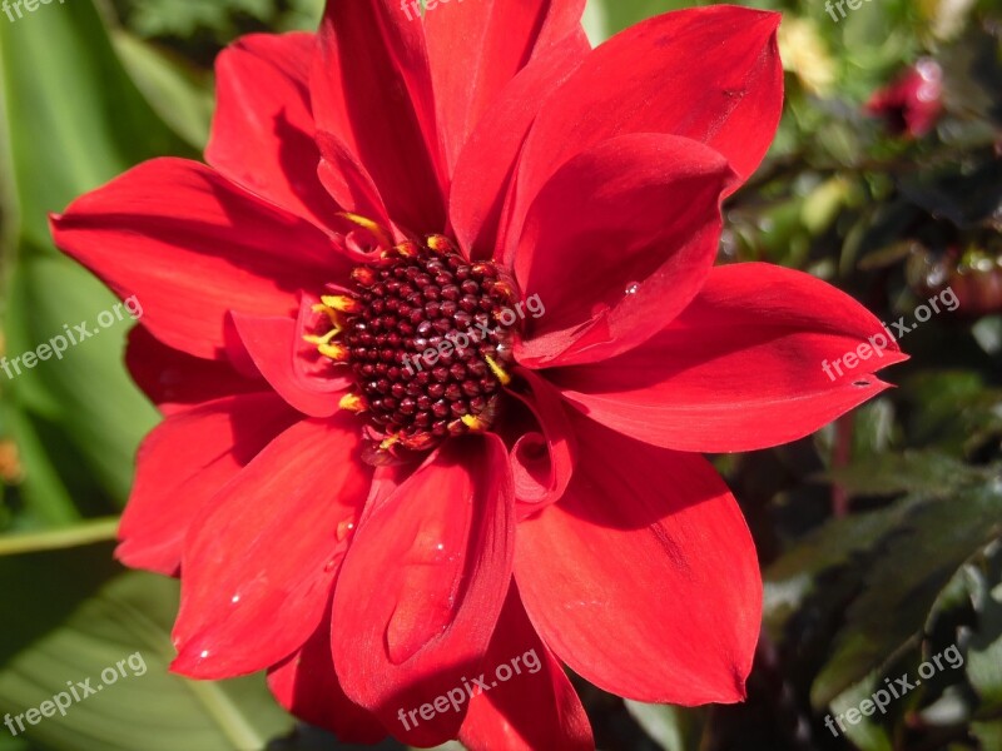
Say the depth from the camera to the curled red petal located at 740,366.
14.9cm

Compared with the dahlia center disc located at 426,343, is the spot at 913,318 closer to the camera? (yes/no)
no

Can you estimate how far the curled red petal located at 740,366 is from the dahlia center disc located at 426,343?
4.2cm

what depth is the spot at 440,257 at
17.3cm

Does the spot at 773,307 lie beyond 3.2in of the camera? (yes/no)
yes

